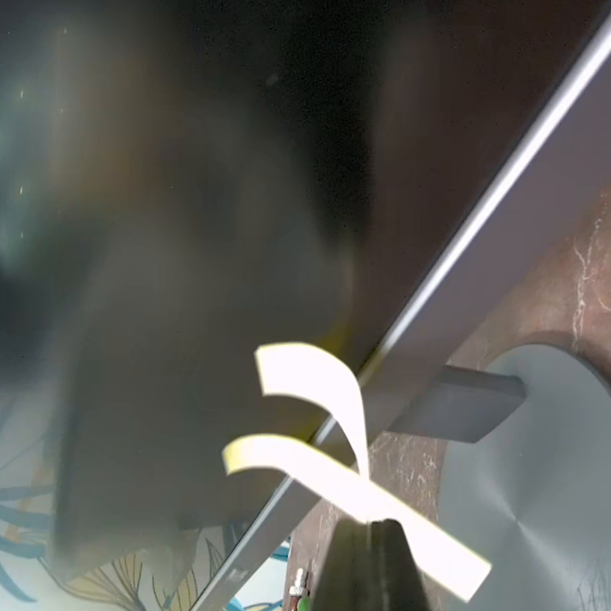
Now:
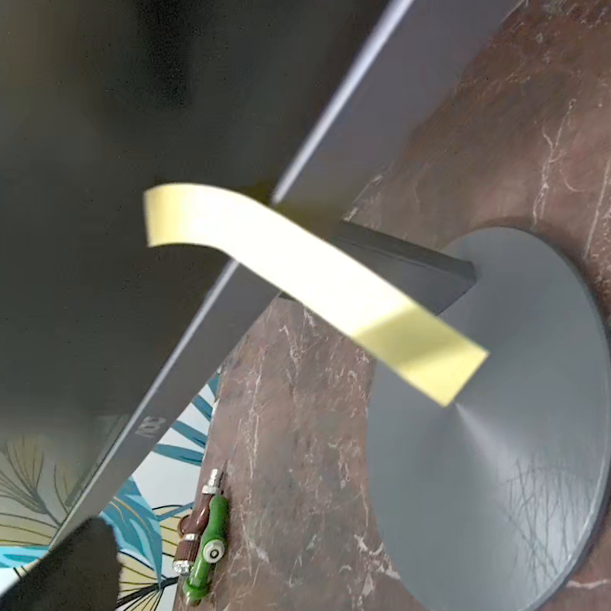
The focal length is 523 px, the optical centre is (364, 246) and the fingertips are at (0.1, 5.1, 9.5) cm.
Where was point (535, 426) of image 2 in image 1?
[592, 553]
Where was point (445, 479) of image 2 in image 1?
[518, 598]
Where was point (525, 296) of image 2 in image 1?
[570, 418]
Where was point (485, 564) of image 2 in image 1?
out of view
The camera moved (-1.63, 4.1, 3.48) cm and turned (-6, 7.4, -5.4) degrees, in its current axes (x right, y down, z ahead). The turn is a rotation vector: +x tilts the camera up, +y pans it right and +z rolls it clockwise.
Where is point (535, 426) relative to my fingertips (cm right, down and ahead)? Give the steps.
Same point in image 1: (592, 553)
Lens distortion: small, but non-square pixels can throw off triangulation
Depth ≈ 24.5 cm
Right of the camera ≈ 8.0 cm
Down from the camera ≈ 7.9 cm
Offset = (right, down, depth) − fingertips = (8.0, 7.9, 24.5) − (0.1, 5.1, 9.5) = (7.9, 2.8, 15.0) cm
Is that point where the fingertips would close? no
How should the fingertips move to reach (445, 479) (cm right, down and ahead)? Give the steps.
Same point in image 1: (518, 598)
Lens distortion: small, but non-square pixels can throw off triangulation
Depth ≈ 29.0 cm
Right of the camera ≈ 4.5 cm
Down from the camera ≈ 12.1 cm
Offset = (right, down, depth) − fingertips = (4.5, 12.1, 29.0) − (0.1, 5.1, 9.5) = (4.4, 7.0, 19.5) cm
Is that point where the fingertips would close? no
